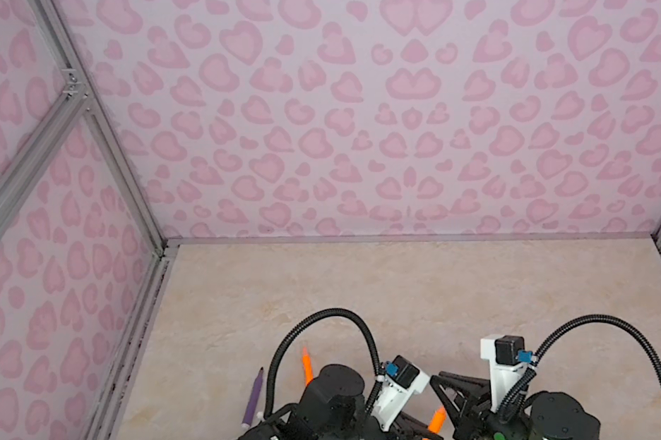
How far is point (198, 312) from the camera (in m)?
1.120
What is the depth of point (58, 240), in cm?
92.0
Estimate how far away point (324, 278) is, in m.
1.175
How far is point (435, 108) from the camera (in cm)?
101.8
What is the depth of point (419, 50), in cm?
93.8
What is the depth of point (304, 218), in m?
1.226
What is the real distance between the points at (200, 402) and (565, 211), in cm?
88.3
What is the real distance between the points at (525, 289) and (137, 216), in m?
0.872
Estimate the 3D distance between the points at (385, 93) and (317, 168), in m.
0.219
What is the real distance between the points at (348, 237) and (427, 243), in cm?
19.0
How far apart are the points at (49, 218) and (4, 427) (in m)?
0.342
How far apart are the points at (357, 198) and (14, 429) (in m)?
0.755
